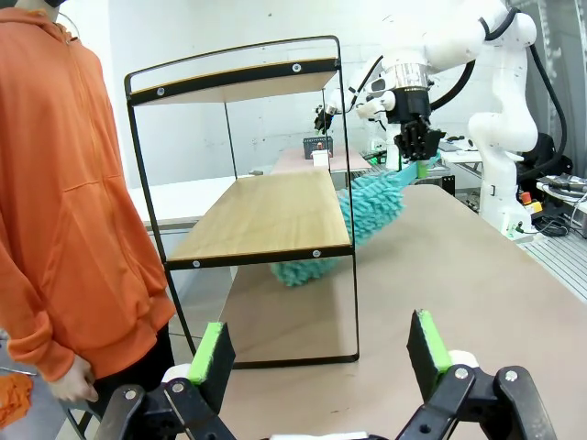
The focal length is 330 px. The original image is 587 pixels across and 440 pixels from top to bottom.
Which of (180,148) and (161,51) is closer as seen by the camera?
(161,51)

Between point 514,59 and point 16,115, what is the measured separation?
111.2 centimetres

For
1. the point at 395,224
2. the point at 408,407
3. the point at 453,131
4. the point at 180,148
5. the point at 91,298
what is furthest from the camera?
the point at 453,131

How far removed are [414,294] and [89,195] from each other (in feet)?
1.788

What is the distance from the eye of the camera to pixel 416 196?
987 millimetres

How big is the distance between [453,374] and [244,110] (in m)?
3.686

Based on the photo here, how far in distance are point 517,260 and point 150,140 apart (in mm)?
2300

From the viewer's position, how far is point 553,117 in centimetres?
272.0

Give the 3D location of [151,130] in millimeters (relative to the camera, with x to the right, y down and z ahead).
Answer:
(-1034, -687, 2198)

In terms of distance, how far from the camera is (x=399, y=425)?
0.283 metres

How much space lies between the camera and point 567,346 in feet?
1.042

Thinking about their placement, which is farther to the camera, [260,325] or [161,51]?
[161,51]

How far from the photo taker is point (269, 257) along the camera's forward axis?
336 mm

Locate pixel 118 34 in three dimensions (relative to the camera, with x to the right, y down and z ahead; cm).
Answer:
(-111.2, -120.9, 165.2)

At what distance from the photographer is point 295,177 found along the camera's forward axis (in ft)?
2.135

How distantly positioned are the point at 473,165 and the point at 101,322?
7.750ft

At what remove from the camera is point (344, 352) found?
1.326 ft

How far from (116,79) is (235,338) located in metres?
1.893

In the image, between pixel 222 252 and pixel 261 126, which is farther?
pixel 261 126

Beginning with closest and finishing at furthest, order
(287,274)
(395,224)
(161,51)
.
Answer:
1. (287,274)
2. (395,224)
3. (161,51)

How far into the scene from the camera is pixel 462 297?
47.6cm

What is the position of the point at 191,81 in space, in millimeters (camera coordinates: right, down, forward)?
(-94, -132, 274)

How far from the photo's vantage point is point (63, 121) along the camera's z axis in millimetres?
400
